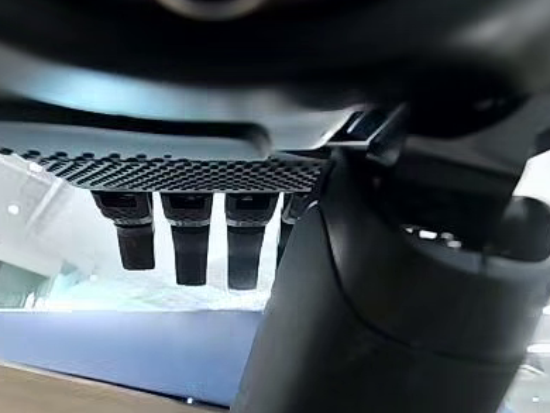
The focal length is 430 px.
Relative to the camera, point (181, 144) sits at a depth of 6.8 cm.
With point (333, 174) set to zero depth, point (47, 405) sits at 6.5 cm.
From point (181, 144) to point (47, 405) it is 11.4 cm.
